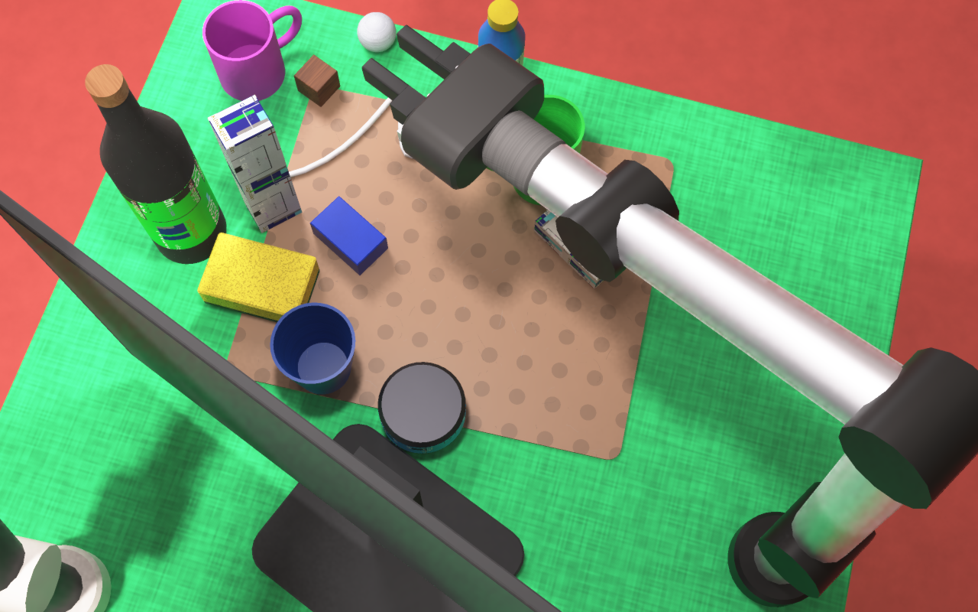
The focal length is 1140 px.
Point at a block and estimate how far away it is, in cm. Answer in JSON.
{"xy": [349, 235], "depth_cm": 116.3}
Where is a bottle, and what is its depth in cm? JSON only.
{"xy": [155, 171], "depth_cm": 100.2}
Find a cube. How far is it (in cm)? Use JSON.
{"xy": [317, 80], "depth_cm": 121.9}
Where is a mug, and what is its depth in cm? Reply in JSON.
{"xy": [244, 38], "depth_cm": 125.5}
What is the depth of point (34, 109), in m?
2.151
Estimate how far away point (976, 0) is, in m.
2.269
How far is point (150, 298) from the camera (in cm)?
117.1
